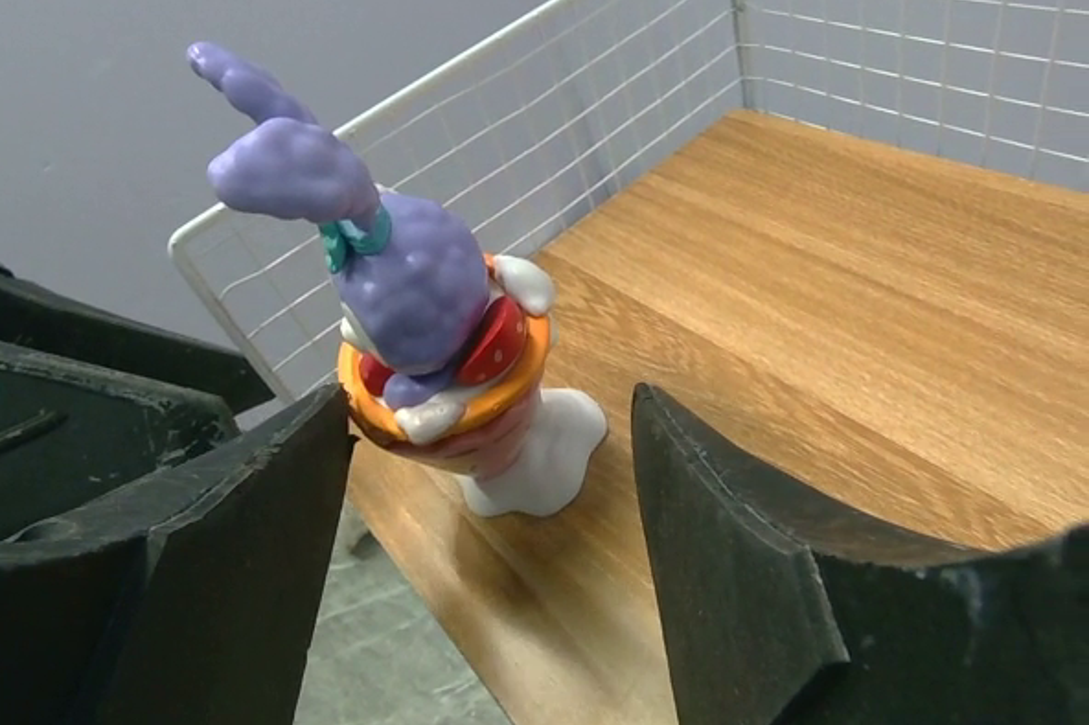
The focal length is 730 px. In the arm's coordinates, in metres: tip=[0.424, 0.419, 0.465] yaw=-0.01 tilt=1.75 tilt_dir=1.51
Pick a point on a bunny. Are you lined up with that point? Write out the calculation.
Bunny: pixel (436, 289)
Going straight down, the gripper lands at: (534, 494)
Offset right in the image ≈ 0.008 m (as if seen from straight overhead; perspective puts the point's pixel left of the landing spot)
Offset up in the image ≈ -0.020 m (as if seen from straight overhead; perspective puts the point's pixel above the landing spot)
Image right, in the arm's axes = (cos(yaw), sin(yaw)) = (cos(-0.01), sin(-0.01)) = (1.000, -0.010)
Image up, in the arm's axes = (-sin(yaw), cos(yaw)) = (0.010, 1.000)
Move = offset right × image right + offset up × image up = 0.008 × (1.000, -0.010) + (-0.020) × (0.010, 1.000) = (0.008, -0.020) m
Goal = tip + move = (0.424, 0.419) + (0.008, -0.020) = (0.432, 0.399) m
Length of the move = √(0.008² + (-0.020)²) = 0.022 m
Lined up (within 0.02 m)? 0.022 ≥ 0.02, so no
